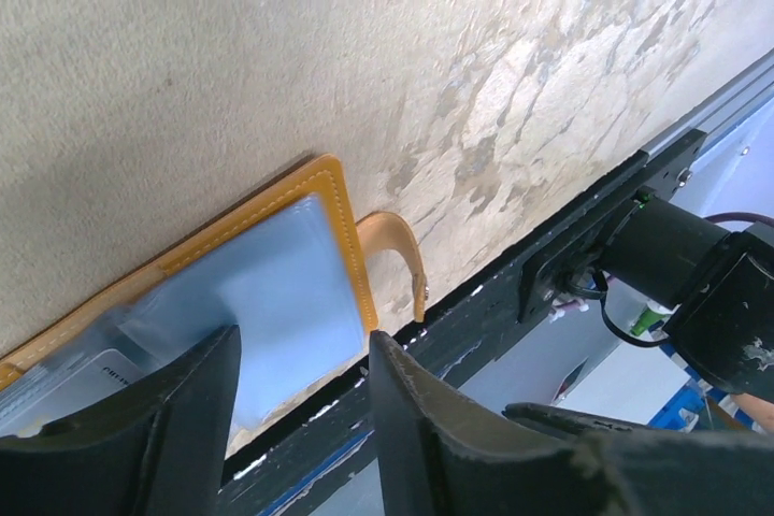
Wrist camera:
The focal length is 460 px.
<question>If I put my fingers on the left side of the grey credit card @ (110, 371), from the camera's view, are they between the grey credit card @ (110, 371) and the short strap @ (385, 231)?</question>
<answer>no</answer>
<question>A card covers exactly one half of the image, left or right. Which half must it be if the grey credit card @ (110, 371) is hidden?</question>
<answer>left</answer>
<question>If paint floods the photo upward from the bottom, does the grey credit card @ (110, 371) stay clear of it longer than the short strap @ (385, 231)?</question>
<answer>no</answer>
